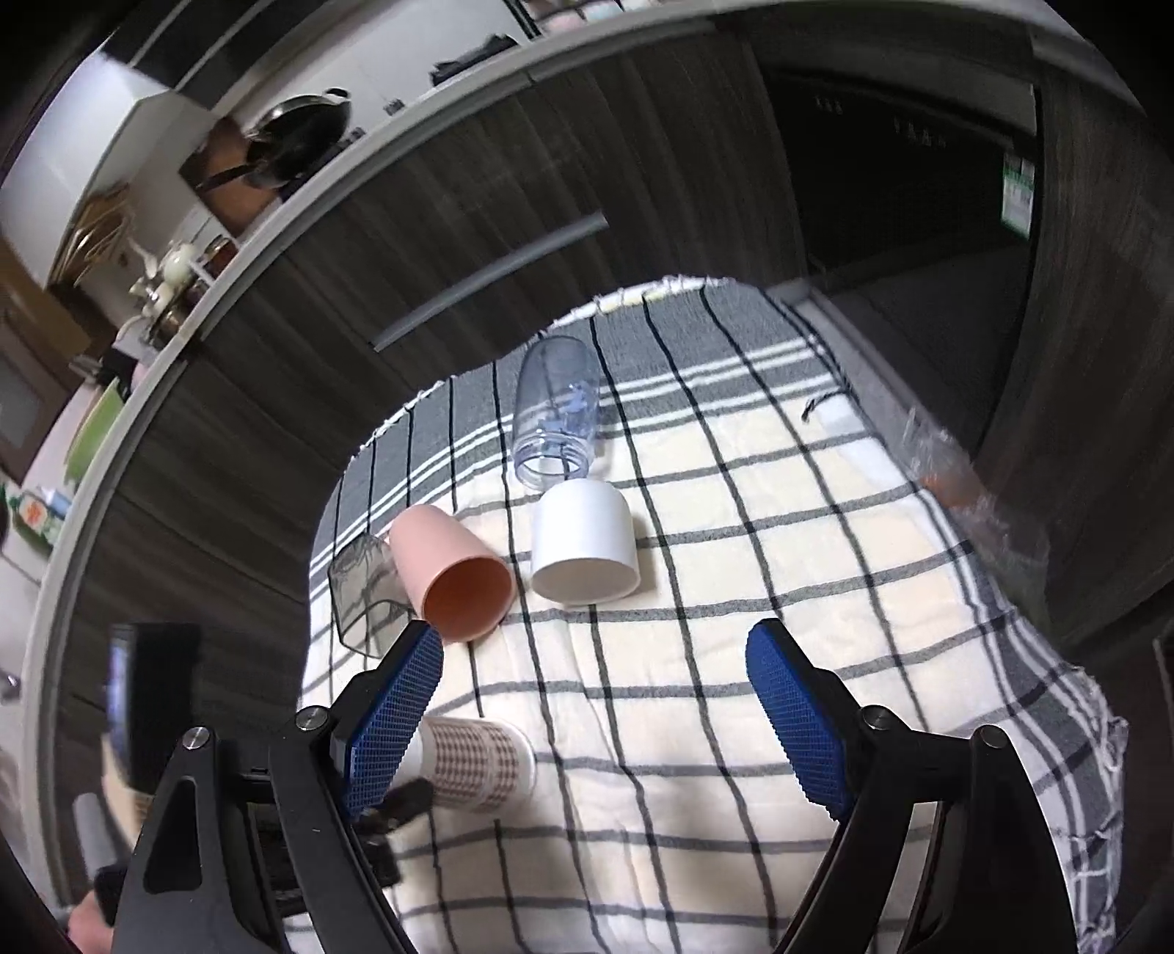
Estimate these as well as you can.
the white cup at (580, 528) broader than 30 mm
Yes.

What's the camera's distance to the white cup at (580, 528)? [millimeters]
Maybe 262 mm.

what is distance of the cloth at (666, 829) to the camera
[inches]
That's 8.1 in.

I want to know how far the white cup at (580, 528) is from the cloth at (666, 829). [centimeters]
About 18.5 cm apart.

